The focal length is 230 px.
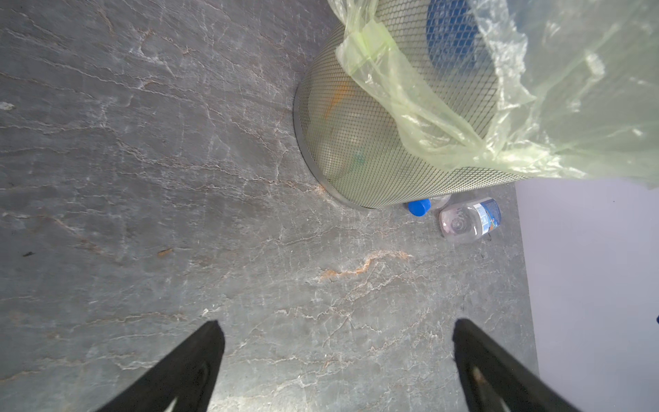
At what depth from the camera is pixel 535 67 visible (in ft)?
0.312

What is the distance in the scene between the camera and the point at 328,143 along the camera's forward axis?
246mm

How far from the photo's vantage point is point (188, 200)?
0.696 ft

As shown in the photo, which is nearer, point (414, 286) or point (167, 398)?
point (167, 398)

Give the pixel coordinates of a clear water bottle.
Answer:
(469, 219)

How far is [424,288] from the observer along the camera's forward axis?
0.375m

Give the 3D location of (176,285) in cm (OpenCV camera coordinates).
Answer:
(-12.6, 6.2, 19.6)

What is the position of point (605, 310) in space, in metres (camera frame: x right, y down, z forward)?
(0.641, 0.226, 0.531)

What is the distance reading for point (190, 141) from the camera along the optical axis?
22.2 cm

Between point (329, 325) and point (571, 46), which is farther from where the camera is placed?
point (329, 325)

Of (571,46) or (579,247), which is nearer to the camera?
(571,46)

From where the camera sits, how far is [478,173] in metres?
0.180

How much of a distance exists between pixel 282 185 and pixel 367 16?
0.169 m

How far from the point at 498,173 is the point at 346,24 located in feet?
0.491

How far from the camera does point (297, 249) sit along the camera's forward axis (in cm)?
26.3

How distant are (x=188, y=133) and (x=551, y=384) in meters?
0.880

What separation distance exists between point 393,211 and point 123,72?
0.344 m

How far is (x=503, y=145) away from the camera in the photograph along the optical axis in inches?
4.74
